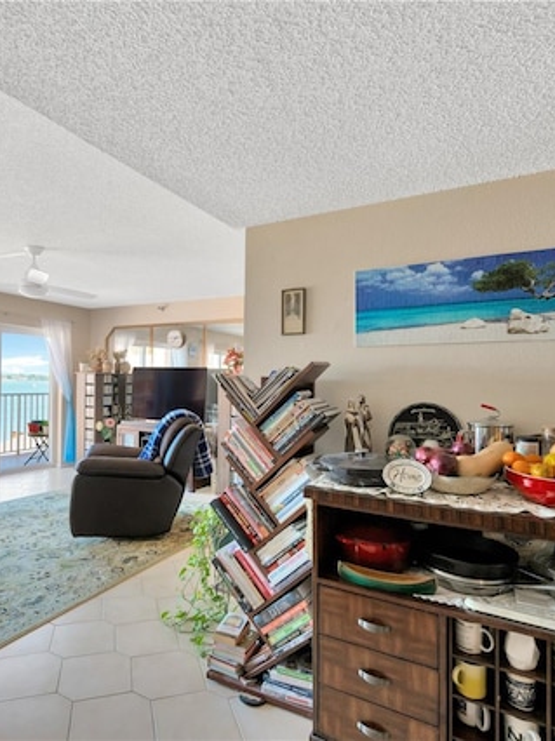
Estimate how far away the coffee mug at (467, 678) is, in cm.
119.1
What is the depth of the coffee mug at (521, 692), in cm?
113.0
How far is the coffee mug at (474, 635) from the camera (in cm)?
119.4
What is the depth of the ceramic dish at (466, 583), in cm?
123.5
